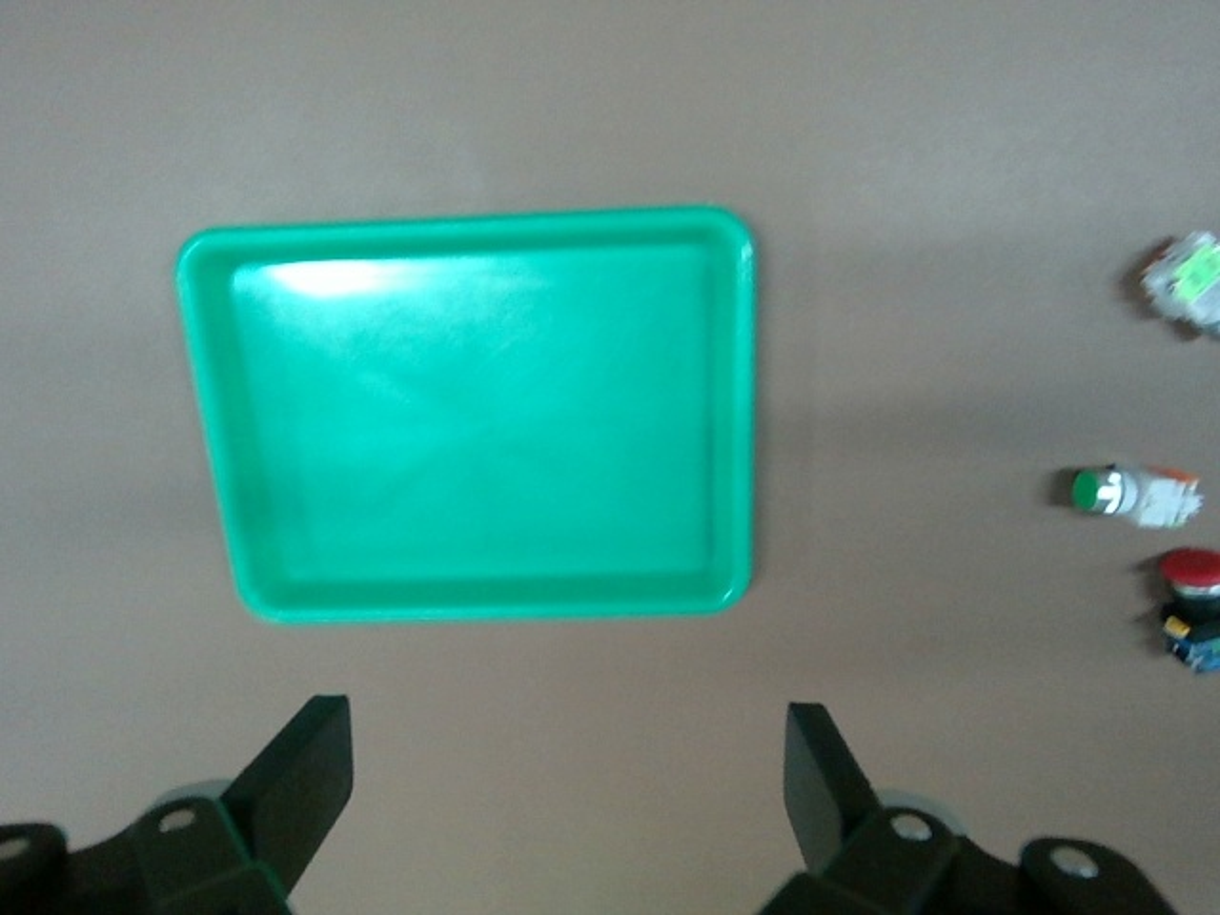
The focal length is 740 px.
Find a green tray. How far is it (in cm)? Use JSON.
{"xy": [744, 420], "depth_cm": 44.6}
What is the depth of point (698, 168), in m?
0.430
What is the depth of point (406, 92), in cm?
42.0
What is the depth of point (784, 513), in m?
0.490
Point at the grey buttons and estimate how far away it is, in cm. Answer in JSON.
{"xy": [1135, 494], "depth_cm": 45.4}
